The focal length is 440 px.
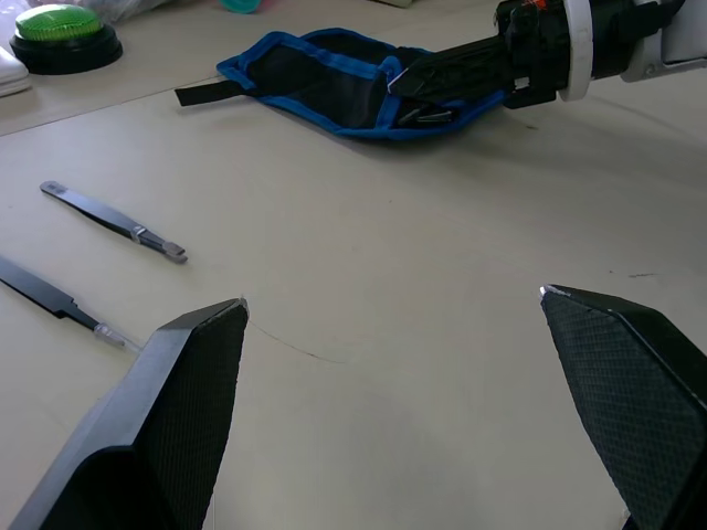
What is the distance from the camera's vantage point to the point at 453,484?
14.0 centimetres

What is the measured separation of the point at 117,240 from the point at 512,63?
0.237 meters

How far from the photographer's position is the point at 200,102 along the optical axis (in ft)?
1.069

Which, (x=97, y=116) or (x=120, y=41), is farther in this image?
(x=120, y=41)

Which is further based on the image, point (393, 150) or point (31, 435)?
point (393, 150)

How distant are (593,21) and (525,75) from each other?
4.1 centimetres

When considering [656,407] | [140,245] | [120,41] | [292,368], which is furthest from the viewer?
[120,41]

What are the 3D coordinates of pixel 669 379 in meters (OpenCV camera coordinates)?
(0.045, 0.016, 0.062)

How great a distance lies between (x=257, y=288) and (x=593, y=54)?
0.223m

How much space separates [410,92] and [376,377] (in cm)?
18.8

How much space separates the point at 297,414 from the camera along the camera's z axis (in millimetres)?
156

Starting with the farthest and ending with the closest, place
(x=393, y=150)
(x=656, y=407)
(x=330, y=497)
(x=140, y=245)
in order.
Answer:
(x=393, y=150), (x=140, y=245), (x=330, y=497), (x=656, y=407)

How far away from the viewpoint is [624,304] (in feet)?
0.256

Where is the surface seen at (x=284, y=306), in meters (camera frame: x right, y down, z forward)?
(-0.031, 0.018, 0.193)

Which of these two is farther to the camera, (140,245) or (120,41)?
(120,41)

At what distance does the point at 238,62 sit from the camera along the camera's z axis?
0.353m

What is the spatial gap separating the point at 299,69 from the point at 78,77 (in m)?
0.190

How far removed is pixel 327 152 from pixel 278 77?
0.323 feet

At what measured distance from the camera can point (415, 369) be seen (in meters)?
0.172

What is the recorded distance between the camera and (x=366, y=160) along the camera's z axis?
11.17 inches

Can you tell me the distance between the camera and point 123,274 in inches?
7.96

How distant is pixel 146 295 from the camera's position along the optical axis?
7.63 inches

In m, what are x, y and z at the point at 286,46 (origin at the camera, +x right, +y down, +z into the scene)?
(-0.054, -0.173, 0.344)
